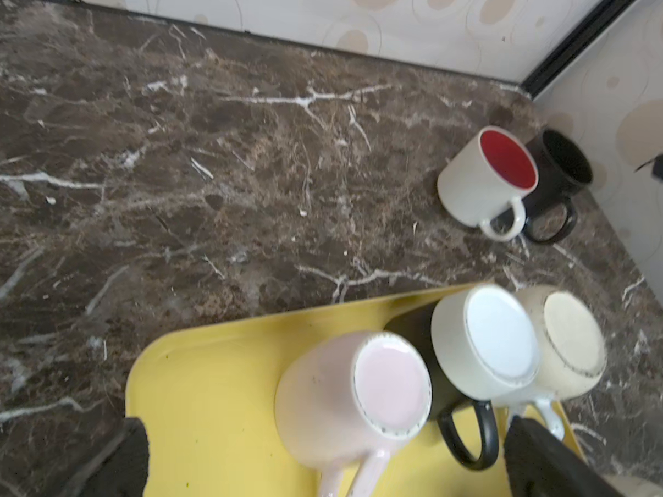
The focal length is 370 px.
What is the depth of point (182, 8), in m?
0.455
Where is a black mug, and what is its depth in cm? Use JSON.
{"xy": [412, 325], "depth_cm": 30.3}
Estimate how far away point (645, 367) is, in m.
0.470
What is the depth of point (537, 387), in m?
0.298
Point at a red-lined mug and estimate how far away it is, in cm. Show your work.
Pixel: (485, 183)
Edges: (468, 226), (515, 136)
Span in pixels = √((515 − 468)² + (226 − 136)²) = 102 px
Real span ≈ 11.5 cm
Depth = focal length × real span ÷ span in pixels = 370 × 11.5 ÷ 102 = 41.7 cm
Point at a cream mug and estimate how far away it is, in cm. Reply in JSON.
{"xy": [353, 398], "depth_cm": 19.6}
